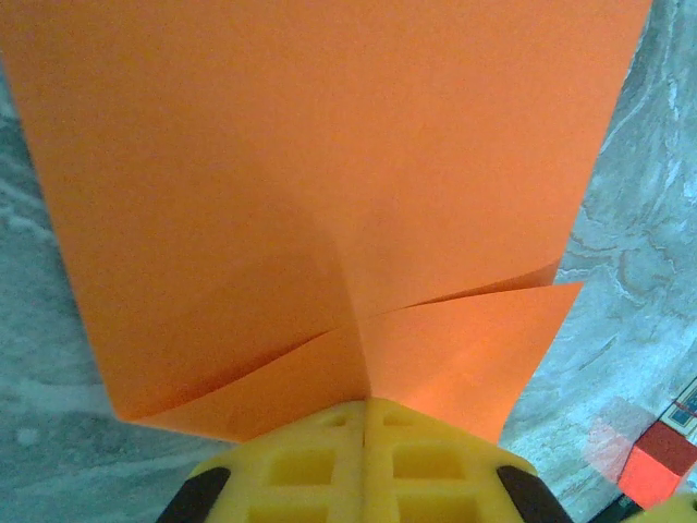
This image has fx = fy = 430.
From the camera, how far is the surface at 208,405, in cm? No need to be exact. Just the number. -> 7
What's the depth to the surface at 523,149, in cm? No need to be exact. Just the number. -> 8
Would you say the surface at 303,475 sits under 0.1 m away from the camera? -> yes
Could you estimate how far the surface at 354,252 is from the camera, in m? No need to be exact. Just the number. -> 0.07
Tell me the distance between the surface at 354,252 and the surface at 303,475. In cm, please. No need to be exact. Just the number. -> 4
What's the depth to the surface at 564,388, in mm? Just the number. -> 162
